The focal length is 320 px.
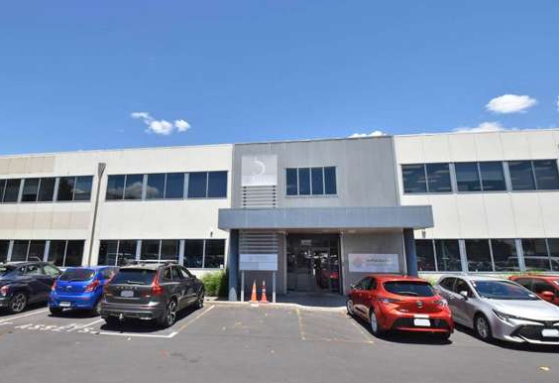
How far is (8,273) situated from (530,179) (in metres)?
22.4

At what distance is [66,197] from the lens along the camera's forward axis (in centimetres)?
1854

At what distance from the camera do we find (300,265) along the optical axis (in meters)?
16.7

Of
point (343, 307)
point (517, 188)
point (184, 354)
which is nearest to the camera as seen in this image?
point (184, 354)

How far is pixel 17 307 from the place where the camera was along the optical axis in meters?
10.5

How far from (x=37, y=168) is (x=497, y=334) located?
23776 millimetres

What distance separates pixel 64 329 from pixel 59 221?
12089 mm

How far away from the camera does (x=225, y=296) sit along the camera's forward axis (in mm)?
15219

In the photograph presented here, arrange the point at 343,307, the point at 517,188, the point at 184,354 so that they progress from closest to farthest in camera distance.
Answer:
1. the point at 184,354
2. the point at 343,307
3. the point at 517,188

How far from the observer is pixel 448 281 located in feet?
35.5

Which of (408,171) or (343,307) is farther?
(408,171)

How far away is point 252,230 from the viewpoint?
15.5 meters

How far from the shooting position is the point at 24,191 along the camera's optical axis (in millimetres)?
19105

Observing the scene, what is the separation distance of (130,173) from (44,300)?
8345 mm

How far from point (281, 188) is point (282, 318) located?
7.47m

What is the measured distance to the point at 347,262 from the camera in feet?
52.4

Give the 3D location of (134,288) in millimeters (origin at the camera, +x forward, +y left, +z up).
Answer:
(8433, 3872, -2575)

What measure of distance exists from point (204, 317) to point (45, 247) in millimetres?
13324

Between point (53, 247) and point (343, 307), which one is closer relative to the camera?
point (343, 307)

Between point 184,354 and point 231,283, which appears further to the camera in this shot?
point 231,283

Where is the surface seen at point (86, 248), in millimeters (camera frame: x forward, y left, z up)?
(17545, 10784, -3188)

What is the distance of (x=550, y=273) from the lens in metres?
15.0

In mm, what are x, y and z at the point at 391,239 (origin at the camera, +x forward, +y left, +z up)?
(15925, -5474, -2340)
